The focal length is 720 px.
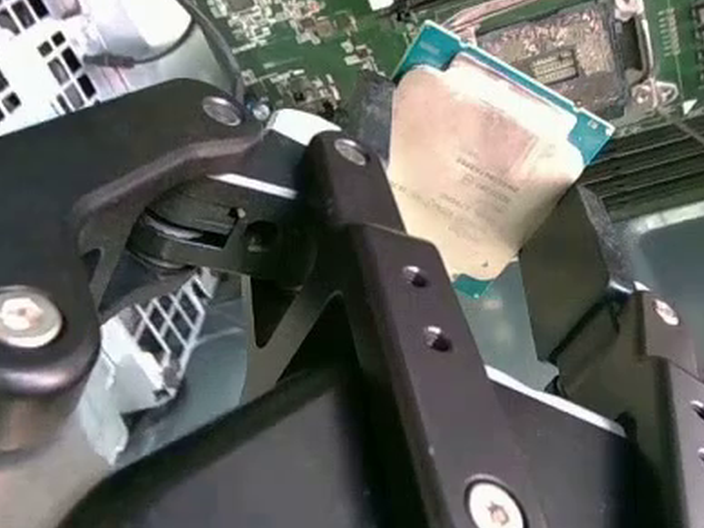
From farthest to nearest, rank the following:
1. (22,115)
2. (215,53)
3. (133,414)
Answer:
1. (133,414)
2. (215,53)
3. (22,115)

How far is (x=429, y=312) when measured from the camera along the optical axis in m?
0.082

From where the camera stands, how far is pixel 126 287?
0.098m

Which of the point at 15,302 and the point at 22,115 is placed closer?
the point at 15,302

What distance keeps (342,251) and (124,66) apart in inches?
11.12

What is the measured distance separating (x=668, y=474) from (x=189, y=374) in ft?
1.117

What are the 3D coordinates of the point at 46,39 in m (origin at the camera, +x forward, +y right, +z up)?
(0.319, -0.133, 0.098)

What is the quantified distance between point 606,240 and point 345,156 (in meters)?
0.056

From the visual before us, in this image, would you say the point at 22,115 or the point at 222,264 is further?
the point at 22,115

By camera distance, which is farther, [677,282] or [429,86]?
[677,282]

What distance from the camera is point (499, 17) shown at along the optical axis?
30.0 cm

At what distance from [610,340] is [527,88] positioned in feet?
0.170

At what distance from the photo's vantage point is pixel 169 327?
36.0cm

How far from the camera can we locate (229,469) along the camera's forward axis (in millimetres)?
64

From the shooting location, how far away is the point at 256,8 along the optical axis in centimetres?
31.0

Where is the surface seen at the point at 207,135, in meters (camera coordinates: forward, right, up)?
(0.100, -0.020, 0.018)

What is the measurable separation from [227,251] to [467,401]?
0.046 meters

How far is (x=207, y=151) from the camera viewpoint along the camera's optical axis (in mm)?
98

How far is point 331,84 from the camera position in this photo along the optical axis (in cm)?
32.7

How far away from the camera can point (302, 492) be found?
66 millimetres

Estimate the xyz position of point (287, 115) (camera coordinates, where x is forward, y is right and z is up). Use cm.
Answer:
(12.4, -1.1, 2.6)

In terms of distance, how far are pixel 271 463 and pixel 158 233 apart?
45mm

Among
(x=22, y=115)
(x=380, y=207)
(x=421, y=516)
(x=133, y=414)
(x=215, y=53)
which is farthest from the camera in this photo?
(x=133, y=414)
